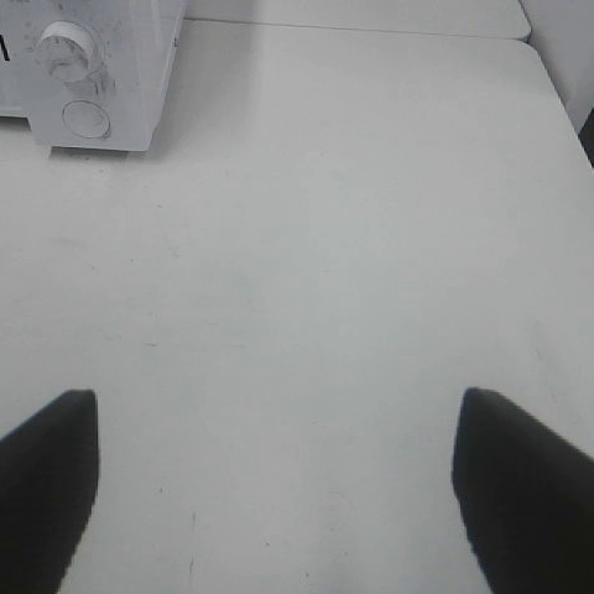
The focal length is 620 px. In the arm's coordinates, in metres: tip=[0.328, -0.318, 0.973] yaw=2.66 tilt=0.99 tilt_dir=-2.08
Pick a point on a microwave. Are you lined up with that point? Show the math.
Microwave: at (107, 50)
Spot straight below the gripper: below the image
Error right in the image ≈ -0.109 m
Error up in the image ≈ 0.339 m
Image right, in the arm's axes = (cos(yaw), sin(yaw)) = (cos(2.66), sin(2.66)) = (-0.886, 0.463)
Image up, in the arm's axes = (-sin(yaw), cos(yaw)) = (-0.463, -0.886)
Move = error right × image right + error up × image up = -0.109 × (-0.886, 0.463) + 0.339 × (-0.463, -0.886) = (-0.060, -0.351) m
Target = tip + move = (0.328, -0.318) + (-0.060, -0.351) = (0.268, -0.669) m
Length of the move = √((-0.060)² + (-0.351)²) = 0.356 m
Lined up (within 0.02 m)? 0.356 ≥ 0.02, so no
